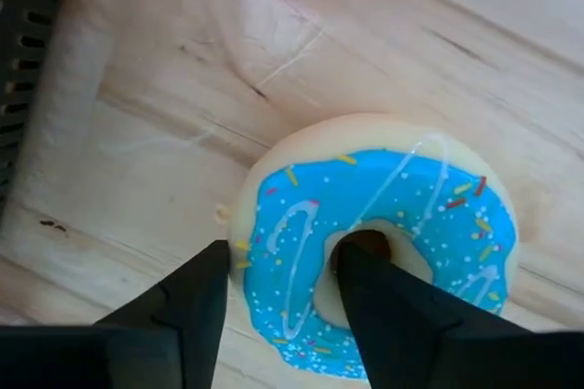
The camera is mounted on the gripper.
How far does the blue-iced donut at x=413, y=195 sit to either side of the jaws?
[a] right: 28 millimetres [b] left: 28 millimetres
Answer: a
